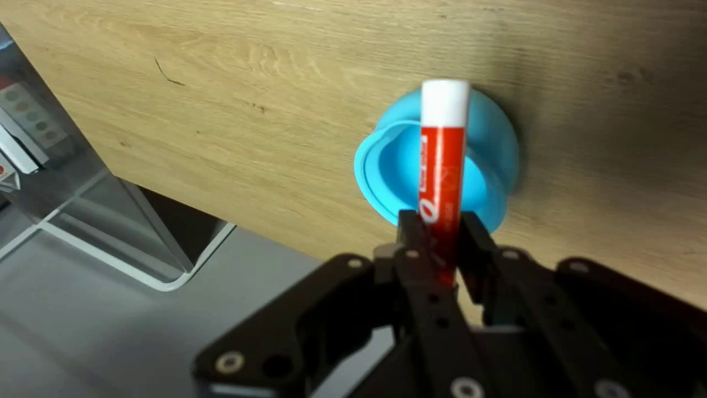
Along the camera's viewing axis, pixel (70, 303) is 1.022 m out.
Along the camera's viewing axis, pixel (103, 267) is 1.088 m out.
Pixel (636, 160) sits 0.269 m from the camera.
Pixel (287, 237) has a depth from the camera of 0.594 m.
